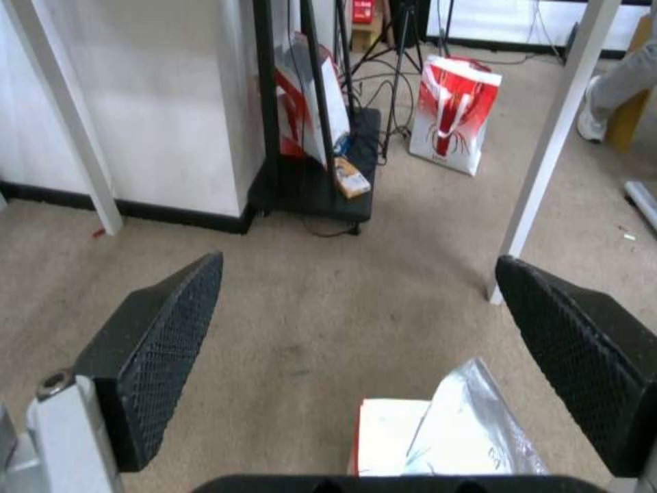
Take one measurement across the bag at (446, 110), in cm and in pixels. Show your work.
Actual size ≈ 26.7 cm
Edges: (418, 103), (486, 121)
Size in the image = sqrt((486 - 418)^2 + (121 - 103)^2) = 70 px
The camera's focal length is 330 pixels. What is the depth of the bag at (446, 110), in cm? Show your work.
Depth = focal length * actual size / size in the image = 330 * 26.7 / 70 = 125.9 cm
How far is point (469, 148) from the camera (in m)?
1.32
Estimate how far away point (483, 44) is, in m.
2.58
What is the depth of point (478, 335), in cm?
88.2
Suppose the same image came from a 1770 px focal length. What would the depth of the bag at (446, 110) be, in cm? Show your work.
Depth = focal length * actual size / size in the image = 1770 * 26.7 / 70 = 675.1 cm
